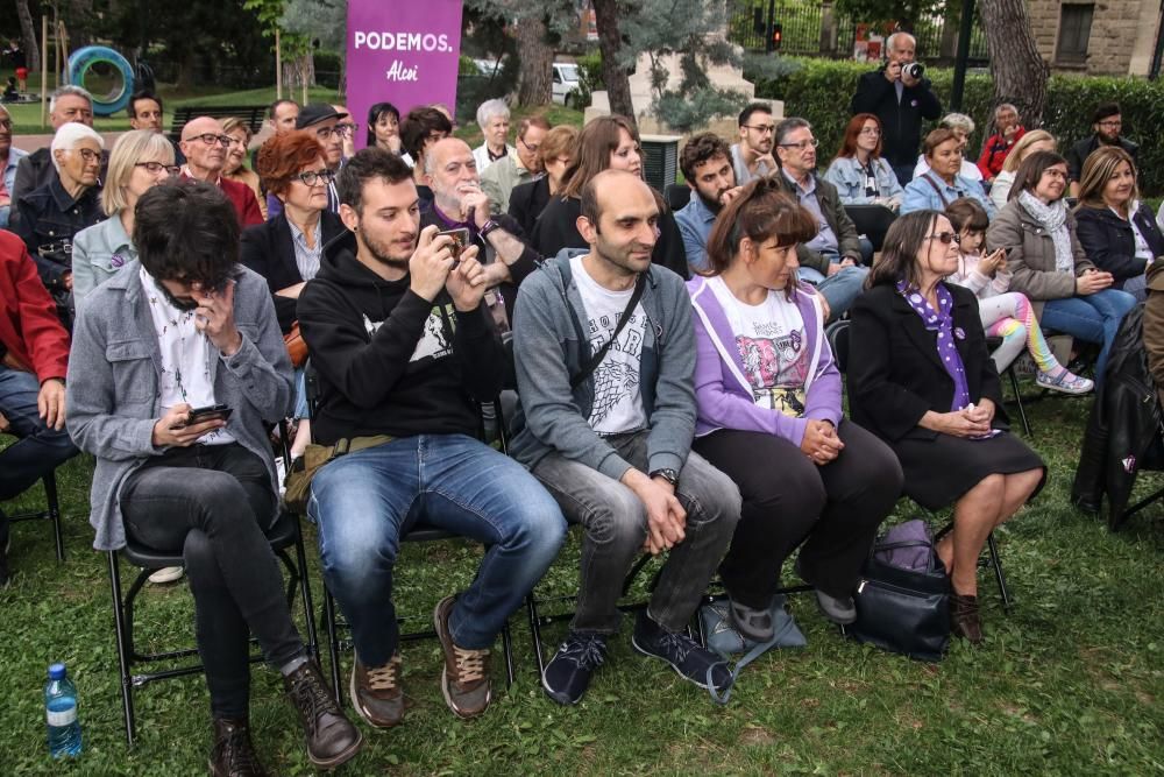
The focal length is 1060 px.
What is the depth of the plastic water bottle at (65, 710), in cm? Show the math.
Edge pixels: (56, 663), (67, 757)
Actual size ≈ 27.4 cm
Size in pixels = √((67 − 56)² + (757 − 663)²) = 95 px
Distance = focal length × actual size / size in pixels = 1060 × 27.4 / 95 = 305.7 cm
